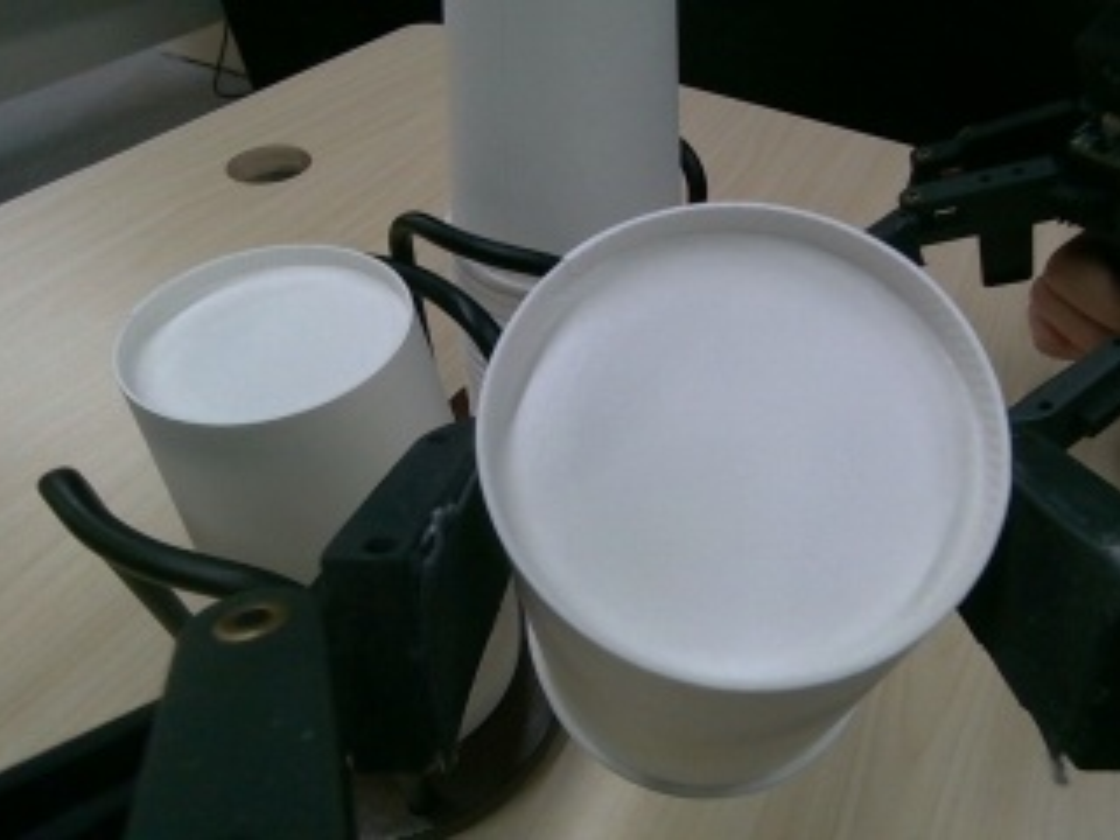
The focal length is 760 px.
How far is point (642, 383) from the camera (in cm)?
8.1
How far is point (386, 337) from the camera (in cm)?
14.5
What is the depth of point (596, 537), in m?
0.076
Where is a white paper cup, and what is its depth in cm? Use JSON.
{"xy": [740, 428], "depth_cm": 8.0}
